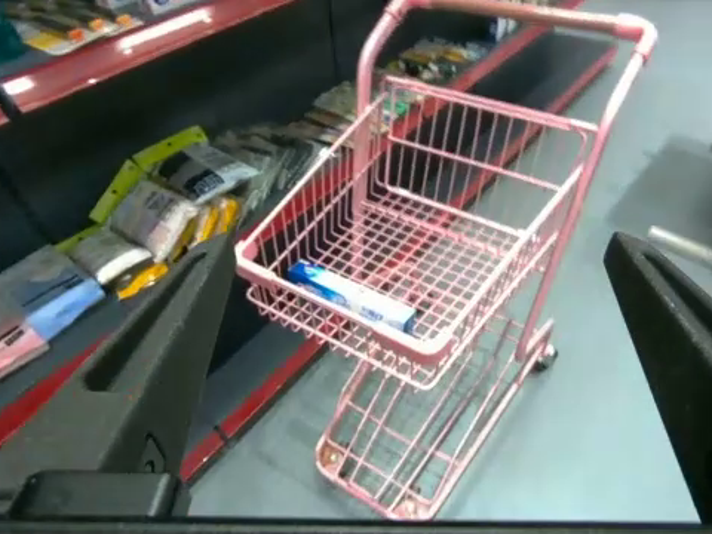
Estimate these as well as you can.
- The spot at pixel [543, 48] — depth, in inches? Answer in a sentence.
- The distance from the camera to the spot at pixel [543, 48] is 89.2 inches.
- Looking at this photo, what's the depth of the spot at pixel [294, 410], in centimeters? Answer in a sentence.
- The spot at pixel [294, 410] appears at a camera distance of 126.2 centimeters.
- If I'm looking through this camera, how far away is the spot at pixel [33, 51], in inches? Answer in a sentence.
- The spot at pixel [33, 51] has a depth from the camera of 25.3 inches.
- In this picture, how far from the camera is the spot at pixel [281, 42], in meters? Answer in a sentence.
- The spot at pixel [281, 42] has a depth from the camera of 1.204 meters.
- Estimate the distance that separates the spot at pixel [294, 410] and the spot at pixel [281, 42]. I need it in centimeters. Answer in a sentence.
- The estimated distance from the spot at pixel [281, 42] to the spot at pixel [294, 410] is 93.1 centimeters.
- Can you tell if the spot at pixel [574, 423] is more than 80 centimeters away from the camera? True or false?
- True.
